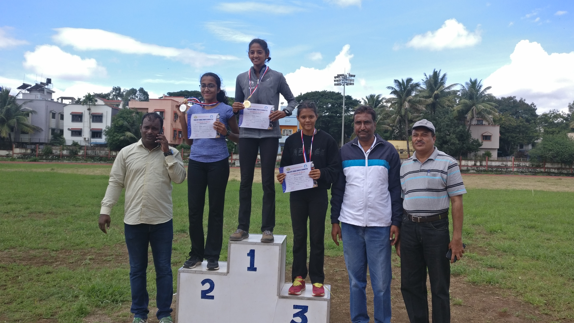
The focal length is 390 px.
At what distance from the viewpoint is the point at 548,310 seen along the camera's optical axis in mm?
4714

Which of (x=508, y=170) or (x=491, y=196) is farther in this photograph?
(x=508, y=170)

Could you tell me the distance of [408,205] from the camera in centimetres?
343

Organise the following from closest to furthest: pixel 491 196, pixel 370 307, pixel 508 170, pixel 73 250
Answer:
pixel 370 307 < pixel 73 250 < pixel 491 196 < pixel 508 170

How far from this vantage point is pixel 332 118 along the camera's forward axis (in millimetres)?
56662

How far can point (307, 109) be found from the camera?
3.76 meters

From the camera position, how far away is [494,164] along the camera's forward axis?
127 ft

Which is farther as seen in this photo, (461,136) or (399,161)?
(461,136)

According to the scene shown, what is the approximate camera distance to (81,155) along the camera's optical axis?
131 ft

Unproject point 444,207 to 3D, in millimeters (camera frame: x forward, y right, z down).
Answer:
(3338, 1365, 395)

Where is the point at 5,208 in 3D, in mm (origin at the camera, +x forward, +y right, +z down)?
(10254, -7493, 1256)

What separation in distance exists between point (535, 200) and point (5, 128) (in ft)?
163

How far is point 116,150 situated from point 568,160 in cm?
4533

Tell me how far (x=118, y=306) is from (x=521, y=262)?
640cm

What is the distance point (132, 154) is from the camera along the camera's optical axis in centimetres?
392

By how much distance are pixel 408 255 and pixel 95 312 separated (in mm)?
3522

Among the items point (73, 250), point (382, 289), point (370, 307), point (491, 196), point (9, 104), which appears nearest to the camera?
point (382, 289)

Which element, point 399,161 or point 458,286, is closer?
point 399,161

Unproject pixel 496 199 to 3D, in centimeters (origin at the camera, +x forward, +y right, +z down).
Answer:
(1511, 818, 150)

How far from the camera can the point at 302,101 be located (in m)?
3.35

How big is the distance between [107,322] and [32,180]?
16.7m

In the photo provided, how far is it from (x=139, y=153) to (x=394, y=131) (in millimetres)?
49217

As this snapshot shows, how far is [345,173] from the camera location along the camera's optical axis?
12.3 feet
